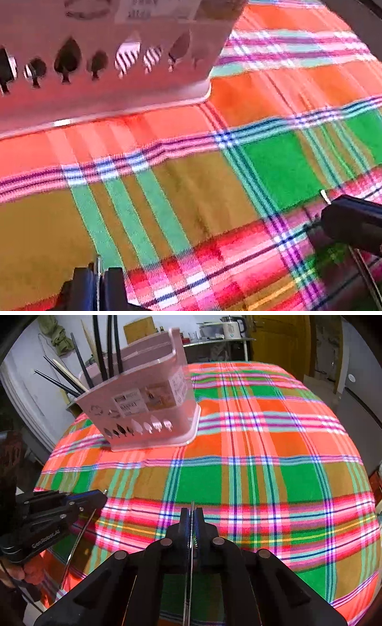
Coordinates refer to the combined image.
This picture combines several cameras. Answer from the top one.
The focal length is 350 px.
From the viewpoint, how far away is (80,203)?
0.140 metres

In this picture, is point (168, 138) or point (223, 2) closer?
point (223, 2)

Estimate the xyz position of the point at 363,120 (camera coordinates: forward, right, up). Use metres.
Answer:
(0.261, 0.142, 0.030)

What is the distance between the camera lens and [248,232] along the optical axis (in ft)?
0.535

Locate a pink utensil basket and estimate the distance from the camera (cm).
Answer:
(81, 14), 12.3 cm

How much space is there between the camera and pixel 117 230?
0.140 metres

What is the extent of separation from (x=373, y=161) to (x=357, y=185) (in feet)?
0.116

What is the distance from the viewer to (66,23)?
122 millimetres

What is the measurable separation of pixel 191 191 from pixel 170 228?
0.073 feet

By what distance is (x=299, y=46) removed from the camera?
0.950 ft

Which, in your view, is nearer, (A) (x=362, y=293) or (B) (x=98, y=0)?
(B) (x=98, y=0)

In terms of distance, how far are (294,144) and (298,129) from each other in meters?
0.015

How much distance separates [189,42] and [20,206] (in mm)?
109

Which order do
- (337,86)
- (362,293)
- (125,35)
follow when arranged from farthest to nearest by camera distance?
(337,86) → (362,293) → (125,35)

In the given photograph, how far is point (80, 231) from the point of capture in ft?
0.438

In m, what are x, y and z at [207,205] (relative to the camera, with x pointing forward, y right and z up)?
(0.163, 0.008, -0.023)

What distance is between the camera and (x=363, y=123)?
258mm

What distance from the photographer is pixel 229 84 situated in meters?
0.223
